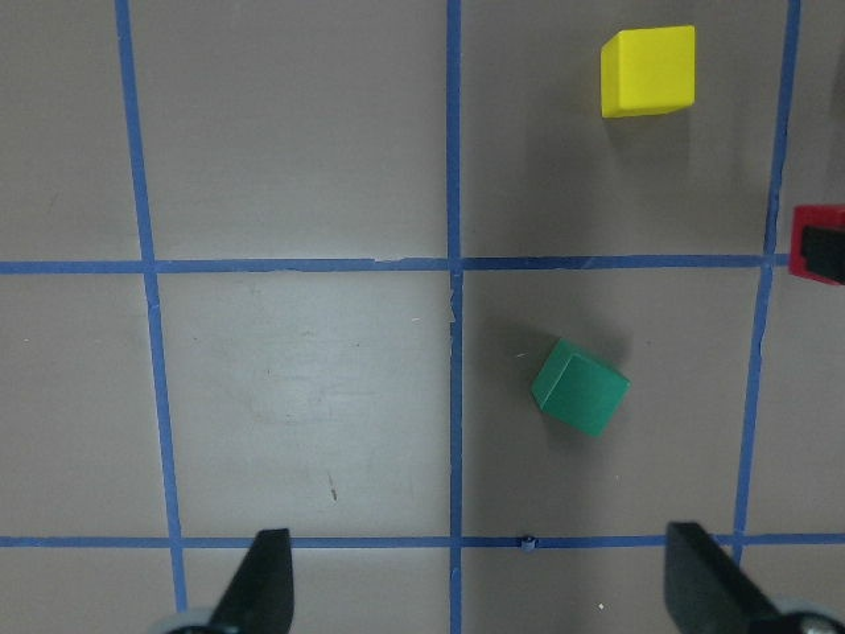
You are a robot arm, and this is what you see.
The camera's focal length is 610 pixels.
### Looking at the image, how far left or right of the fingertips is the red block? In m, please. No need to be exact.
0.25 meters right

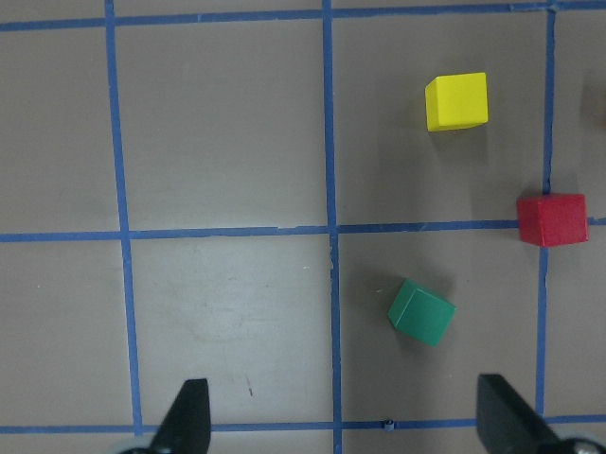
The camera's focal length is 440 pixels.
### Looking at the image, how far left or right of the fingertips is the red block? In m, please. No need to be exact.
0.24 meters right

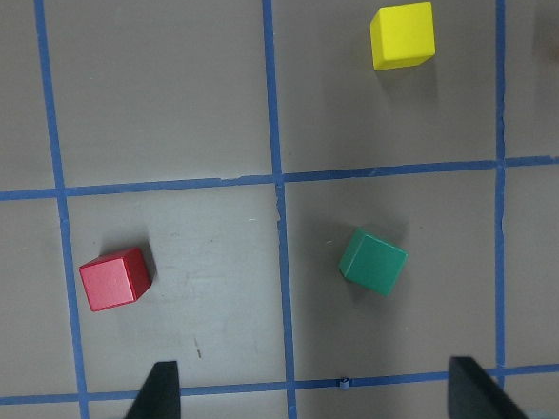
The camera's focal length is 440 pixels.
### Looking at the image, how far left or right of the fingertips is the red block? In m, please. No need to be exact.
0.18 meters left

